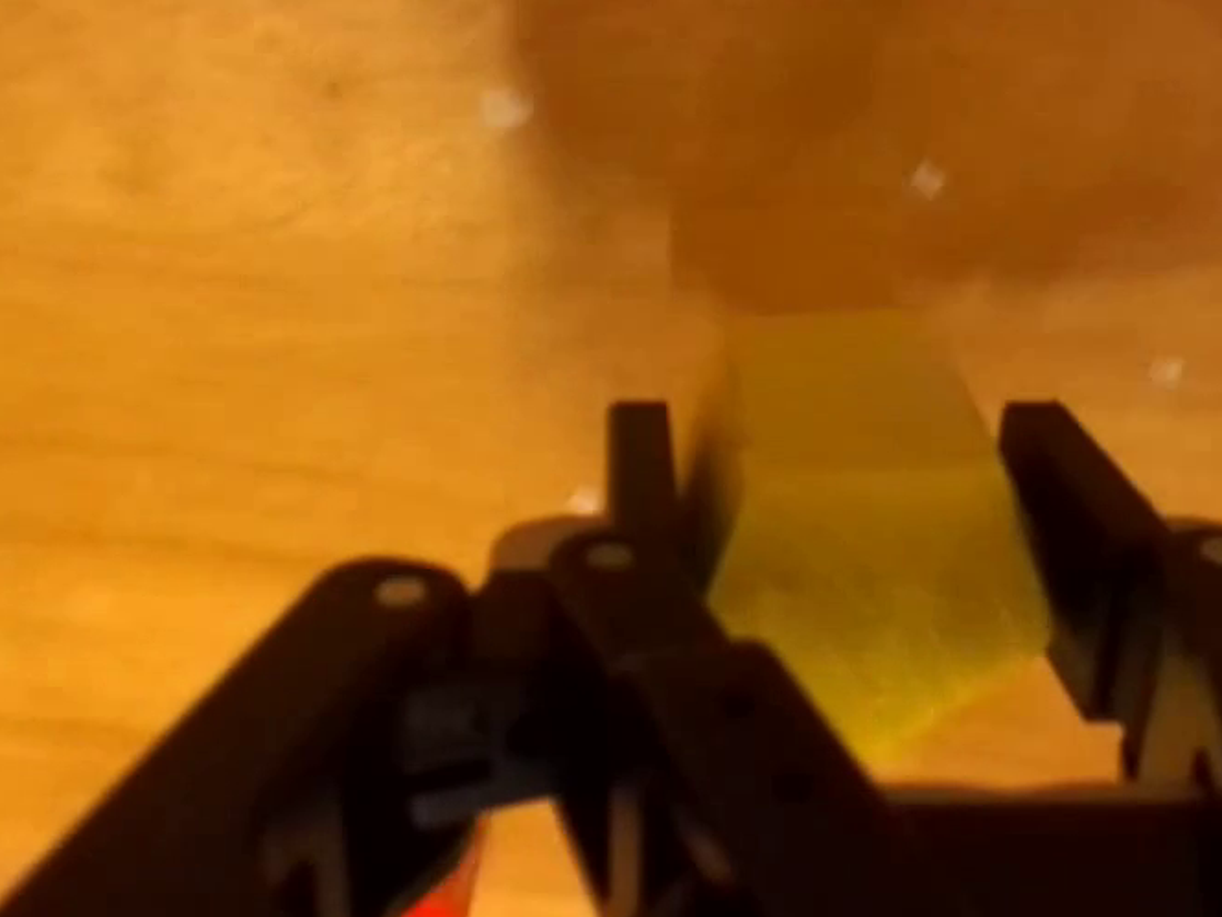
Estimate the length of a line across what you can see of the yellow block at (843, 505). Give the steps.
Actual size ≈ 5.0 cm
Edges: (731, 333), (968, 695)
Apparent size = sqrt((968 - 731)^2 + (695 - 333)^2) = 433 px
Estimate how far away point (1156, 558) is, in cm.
12.7
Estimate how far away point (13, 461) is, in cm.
23.4
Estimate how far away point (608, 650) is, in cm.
10.7
